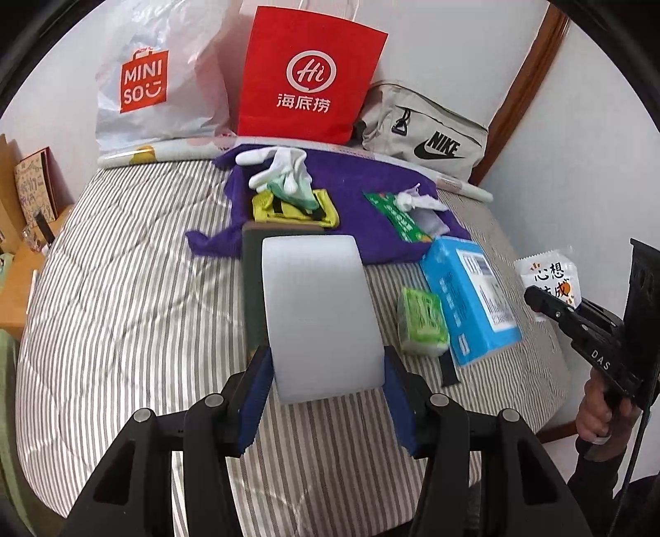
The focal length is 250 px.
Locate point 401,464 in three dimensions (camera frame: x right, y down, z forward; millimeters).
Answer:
(72, 168, 190)

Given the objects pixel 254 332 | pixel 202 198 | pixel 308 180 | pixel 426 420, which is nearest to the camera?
pixel 426 420

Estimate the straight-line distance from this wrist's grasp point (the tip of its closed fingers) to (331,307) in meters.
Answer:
0.024

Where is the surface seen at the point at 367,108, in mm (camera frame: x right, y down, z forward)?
(88, -379, 436)

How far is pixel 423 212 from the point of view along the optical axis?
0.381 m

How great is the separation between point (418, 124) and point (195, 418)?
569 mm

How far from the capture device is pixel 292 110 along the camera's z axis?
0.377 m

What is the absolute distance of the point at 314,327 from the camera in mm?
124

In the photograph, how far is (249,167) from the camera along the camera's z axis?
314mm

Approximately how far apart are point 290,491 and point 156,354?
167 millimetres

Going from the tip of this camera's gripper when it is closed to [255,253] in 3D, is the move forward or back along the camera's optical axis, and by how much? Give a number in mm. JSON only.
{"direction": "forward", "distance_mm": 70}

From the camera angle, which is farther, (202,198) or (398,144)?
(398,144)

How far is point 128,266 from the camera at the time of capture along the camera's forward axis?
0.221 m

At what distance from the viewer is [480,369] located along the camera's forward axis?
272mm

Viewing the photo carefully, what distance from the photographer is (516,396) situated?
266 mm

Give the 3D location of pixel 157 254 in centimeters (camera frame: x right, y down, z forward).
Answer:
(-19.1, -3.7, 24.1)

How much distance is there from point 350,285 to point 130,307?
221 millimetres

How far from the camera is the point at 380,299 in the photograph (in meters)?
0.291

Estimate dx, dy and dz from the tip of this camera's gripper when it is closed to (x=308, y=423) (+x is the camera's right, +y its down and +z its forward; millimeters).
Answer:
(-14, 83, 65)

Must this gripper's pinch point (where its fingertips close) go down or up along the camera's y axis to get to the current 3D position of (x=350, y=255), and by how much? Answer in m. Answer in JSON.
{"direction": "up", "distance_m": 0.053}

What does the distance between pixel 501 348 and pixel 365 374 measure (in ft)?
0.700

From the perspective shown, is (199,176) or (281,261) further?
(199,176)

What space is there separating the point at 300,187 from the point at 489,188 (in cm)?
69.9

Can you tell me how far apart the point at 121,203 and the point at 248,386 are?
1.164 feet

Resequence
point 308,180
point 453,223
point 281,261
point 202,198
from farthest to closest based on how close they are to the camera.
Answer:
point 453,223, point 308,180, point 202,198, point 281,261

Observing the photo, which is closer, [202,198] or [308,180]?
[202,198]

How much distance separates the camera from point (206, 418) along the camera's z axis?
0.215 feet
